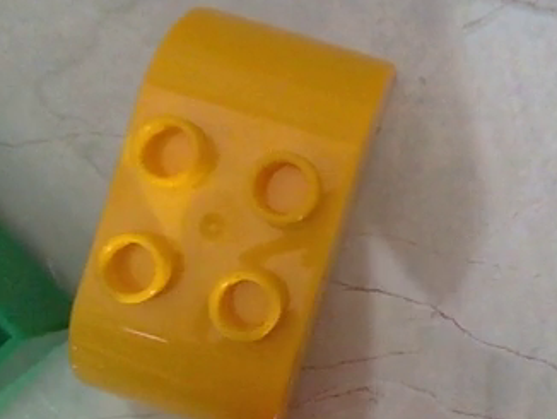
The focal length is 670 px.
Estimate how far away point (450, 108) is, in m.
0.107
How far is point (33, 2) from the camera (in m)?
0.111
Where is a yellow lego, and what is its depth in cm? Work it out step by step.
Pixel: (253, 123)
Edge pixels: (162, 407), (283, 31)
Size in pixels = √((283 − 162)² + (407 − 31)²) = 395 px
Real size ≈ 5.6 cm
Distance from the camera = focal length × real size ÷ size in pixels = 670 × 5.6 ÷ 395 = 9.5 cm
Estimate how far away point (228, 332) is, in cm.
8.8
